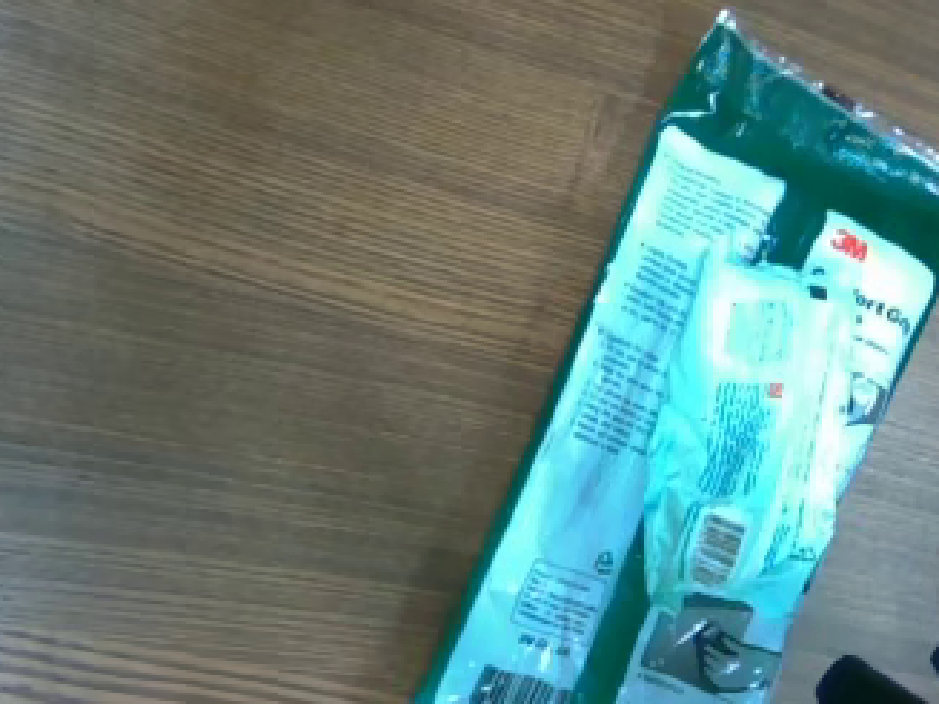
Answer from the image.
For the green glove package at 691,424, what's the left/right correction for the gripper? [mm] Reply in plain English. Approximately 75mm to the right.
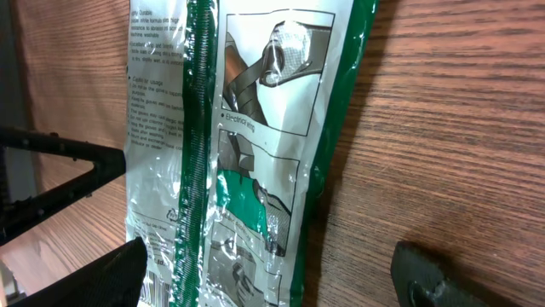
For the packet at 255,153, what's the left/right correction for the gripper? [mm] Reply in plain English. Approximately 5mm to the left.
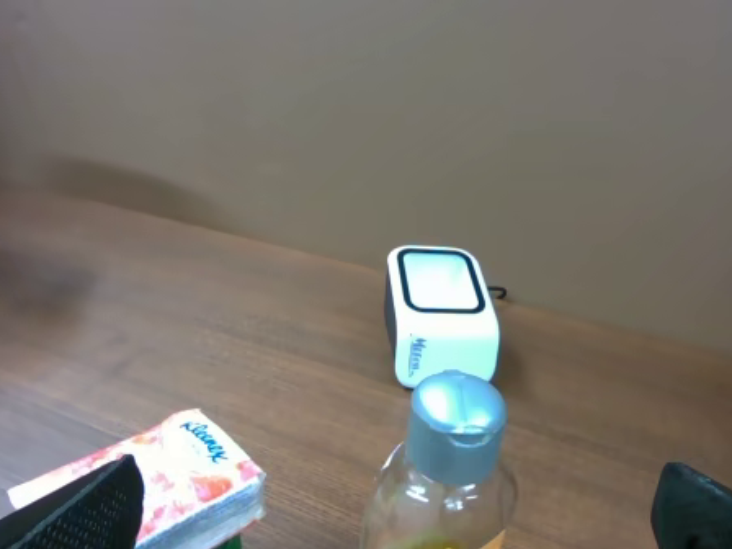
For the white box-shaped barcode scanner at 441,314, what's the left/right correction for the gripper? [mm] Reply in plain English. Approximately 35mm to the right.
